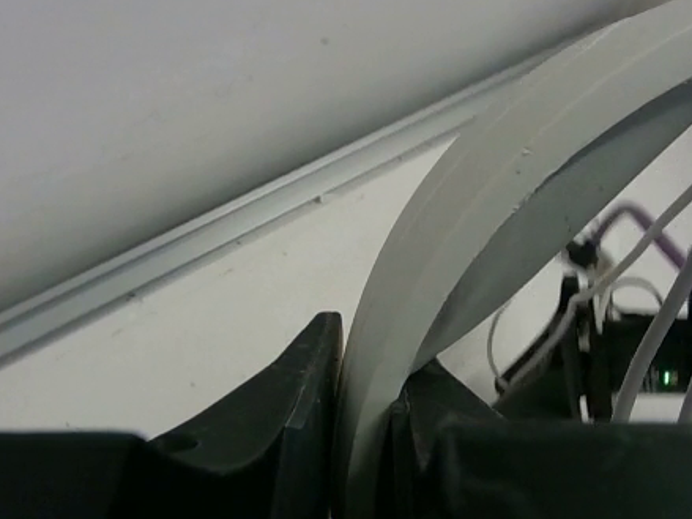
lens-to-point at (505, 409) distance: 462 mm
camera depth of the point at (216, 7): 467 mm
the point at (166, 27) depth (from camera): 457 mm
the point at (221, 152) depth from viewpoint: 609 mm
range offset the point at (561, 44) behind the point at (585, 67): 725 mm
